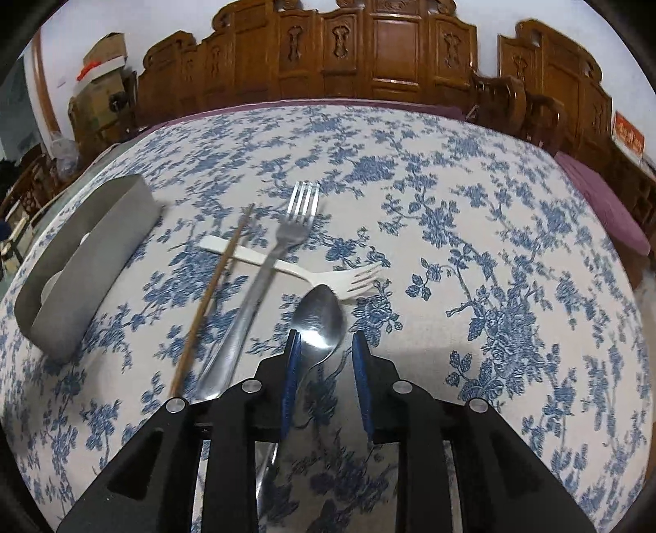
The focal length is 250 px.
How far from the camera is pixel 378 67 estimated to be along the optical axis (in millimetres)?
783

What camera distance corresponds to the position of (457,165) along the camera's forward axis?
0.261 meters

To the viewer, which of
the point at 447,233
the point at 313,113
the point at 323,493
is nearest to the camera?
the point at 323,493

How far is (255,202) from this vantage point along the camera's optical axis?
0.746 feet

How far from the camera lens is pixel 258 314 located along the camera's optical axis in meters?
0.152

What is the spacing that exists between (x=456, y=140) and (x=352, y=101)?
73.4 cm

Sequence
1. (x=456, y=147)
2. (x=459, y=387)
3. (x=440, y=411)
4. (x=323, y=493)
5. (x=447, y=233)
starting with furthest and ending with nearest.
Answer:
(x=456, y=147) → (x=447, y=233) → (x=459, y=387) → (x=323, y=493) → (x=440, y=411)

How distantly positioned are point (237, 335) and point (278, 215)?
111mm

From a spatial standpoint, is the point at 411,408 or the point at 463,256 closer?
the point at 411,408

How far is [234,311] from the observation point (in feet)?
0.506

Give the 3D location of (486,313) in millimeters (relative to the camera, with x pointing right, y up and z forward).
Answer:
(104, -24, 140)

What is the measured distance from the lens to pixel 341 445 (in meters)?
0.103

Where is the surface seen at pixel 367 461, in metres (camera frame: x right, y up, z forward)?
(0.020, -0.089, 0.096)

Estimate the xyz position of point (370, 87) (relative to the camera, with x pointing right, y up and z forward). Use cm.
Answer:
(18.9, 81.1, 84.9)

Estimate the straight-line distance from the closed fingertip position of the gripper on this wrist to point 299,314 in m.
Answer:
0.023

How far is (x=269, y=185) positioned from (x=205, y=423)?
23.1cm

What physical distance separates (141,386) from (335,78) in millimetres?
1213

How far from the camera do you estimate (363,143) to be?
0.984ft

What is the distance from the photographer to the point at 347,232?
7.55 inches

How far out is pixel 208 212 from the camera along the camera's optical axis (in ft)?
0.732

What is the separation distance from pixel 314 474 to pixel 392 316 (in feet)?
0.323

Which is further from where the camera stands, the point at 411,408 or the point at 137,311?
the point at 137,311

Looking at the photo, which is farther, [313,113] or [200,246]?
[313,113]

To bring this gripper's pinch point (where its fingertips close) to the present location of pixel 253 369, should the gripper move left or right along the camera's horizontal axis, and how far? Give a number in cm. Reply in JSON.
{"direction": "left", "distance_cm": 4.2}

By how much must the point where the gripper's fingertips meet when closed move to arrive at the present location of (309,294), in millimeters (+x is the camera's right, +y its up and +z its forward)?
(-10, 27, 9)

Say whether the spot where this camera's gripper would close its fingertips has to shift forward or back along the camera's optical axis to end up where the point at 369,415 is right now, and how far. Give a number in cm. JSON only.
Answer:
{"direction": "back", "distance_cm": 5.8}

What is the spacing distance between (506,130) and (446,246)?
0.524 meters
